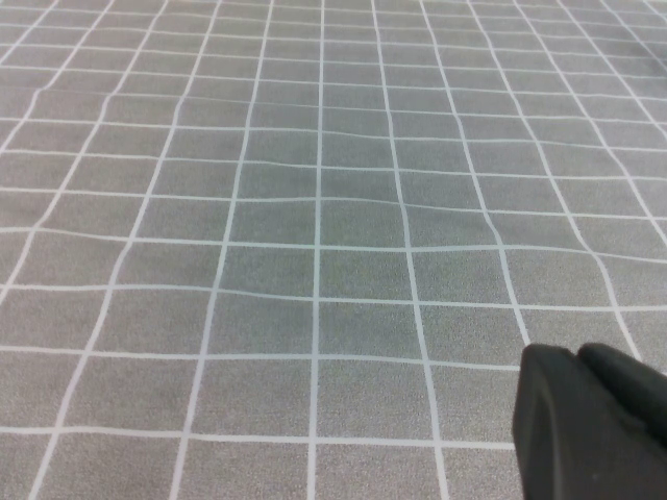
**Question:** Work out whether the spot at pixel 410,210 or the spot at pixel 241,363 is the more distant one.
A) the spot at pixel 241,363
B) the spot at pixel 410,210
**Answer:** B) the spot at pixel 410,210

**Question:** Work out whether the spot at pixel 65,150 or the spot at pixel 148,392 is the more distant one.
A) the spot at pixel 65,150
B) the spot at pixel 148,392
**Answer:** A) the spot at pixel 65,150

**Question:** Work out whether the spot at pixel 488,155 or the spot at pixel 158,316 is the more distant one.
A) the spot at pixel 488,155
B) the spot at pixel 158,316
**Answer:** A) the spot at pixel 488,155

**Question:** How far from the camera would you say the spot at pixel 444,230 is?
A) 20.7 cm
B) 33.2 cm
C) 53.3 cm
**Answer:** B) 33.2 cm

